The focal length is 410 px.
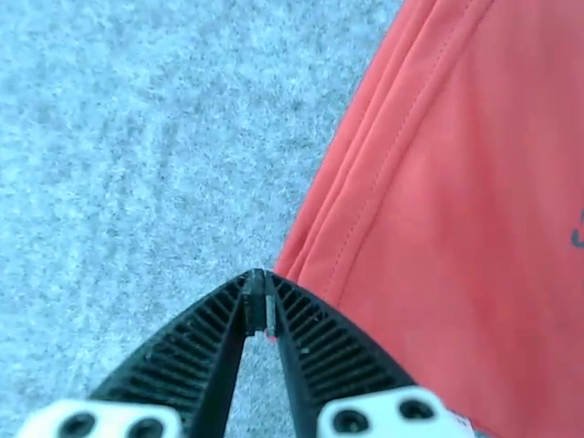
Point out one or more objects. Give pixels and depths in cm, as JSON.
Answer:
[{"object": "red shirt", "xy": [456, 229], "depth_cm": 14.6}]

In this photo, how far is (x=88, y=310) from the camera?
0.15 m

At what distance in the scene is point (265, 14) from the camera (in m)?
0.14

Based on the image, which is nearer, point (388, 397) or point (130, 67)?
point (388, 397)

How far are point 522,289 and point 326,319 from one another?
3.41 inches

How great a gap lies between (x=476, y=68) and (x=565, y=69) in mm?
29

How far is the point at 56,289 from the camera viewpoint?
15.0cm

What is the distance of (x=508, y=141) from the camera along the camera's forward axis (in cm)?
14.2

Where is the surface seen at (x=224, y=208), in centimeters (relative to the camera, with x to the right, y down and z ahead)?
(-2.0, -0.2, 14.8)

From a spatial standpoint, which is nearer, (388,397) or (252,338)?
(388,397)

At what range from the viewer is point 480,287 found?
148 millimetres

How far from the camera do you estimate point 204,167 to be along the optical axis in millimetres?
146

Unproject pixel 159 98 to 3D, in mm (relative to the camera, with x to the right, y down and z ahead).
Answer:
(-42, -40, 142)

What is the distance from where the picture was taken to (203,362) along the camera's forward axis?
0.298 feet

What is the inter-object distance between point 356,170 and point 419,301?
52mm

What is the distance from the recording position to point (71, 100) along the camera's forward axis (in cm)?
14.1

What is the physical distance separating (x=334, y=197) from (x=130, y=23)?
9.0 centimetres

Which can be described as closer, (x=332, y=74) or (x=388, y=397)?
(x=388, y=397)
